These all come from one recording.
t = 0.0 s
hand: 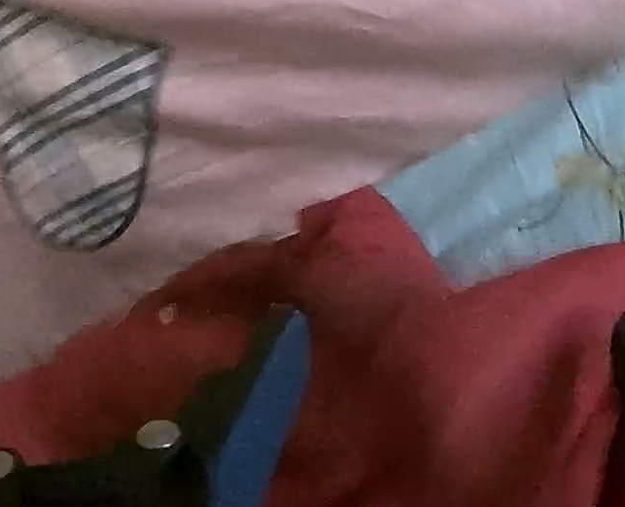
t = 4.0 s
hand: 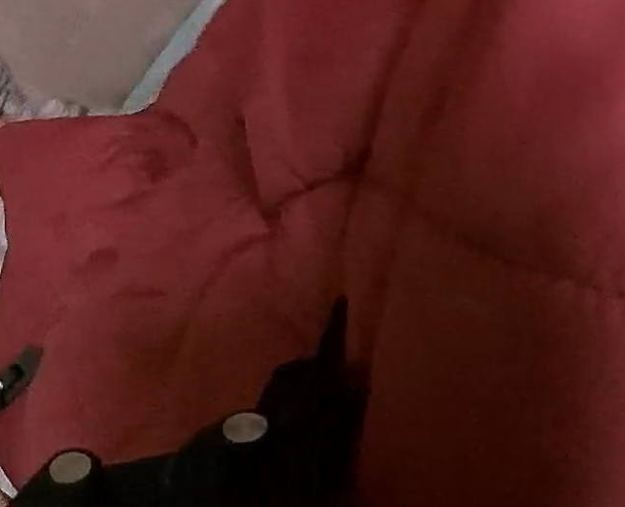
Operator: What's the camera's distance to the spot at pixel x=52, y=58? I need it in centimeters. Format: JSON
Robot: {"result_cm": 66.8}
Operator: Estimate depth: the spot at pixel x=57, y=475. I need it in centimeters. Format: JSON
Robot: {"result_cm": 7.7}
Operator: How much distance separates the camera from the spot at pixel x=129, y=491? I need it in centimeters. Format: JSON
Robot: {"result_cm": 8.0}
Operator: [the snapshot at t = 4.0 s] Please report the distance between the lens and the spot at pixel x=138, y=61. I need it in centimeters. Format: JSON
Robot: {"result_cm": 64.9}
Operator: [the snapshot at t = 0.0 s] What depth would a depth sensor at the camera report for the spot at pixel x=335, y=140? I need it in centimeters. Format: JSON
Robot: {"result_cm": 34.8}
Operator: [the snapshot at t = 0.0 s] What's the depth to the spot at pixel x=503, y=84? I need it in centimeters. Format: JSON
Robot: {"result_cm": 30.5}
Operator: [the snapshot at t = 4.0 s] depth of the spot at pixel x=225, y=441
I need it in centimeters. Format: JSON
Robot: {"result_cm": 8.4}
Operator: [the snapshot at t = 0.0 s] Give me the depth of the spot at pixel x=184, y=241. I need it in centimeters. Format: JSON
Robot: {"result_cm": 41.8}
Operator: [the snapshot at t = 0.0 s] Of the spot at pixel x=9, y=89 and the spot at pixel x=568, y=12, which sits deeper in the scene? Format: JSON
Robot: {"result": "spot at pixel x=9, y=89"}
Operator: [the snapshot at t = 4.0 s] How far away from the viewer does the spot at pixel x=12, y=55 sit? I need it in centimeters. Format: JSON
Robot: {"result_cm": 67.5}
